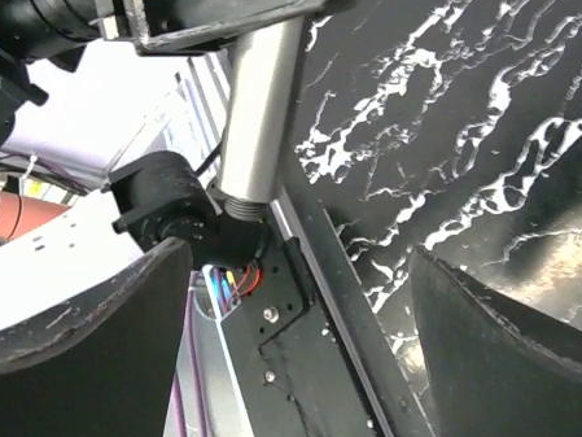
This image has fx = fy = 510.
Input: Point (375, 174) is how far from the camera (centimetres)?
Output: 43.1cm
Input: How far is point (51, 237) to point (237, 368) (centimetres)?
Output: 20.9cm
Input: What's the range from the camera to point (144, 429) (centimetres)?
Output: 11.3cm
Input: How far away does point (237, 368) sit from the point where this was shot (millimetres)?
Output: 490mm
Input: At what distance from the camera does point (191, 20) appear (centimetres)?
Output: 21.5cm
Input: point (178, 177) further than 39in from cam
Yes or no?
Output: no
